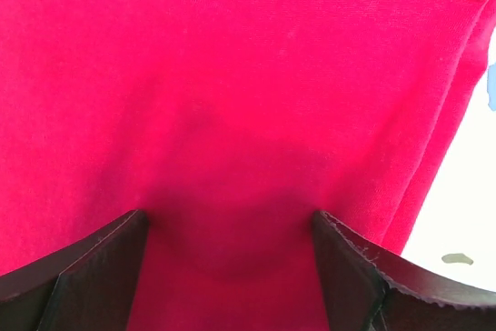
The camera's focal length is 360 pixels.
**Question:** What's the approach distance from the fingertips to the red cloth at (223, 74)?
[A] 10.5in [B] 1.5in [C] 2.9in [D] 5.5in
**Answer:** B

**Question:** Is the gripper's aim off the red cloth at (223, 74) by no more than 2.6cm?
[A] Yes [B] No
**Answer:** B

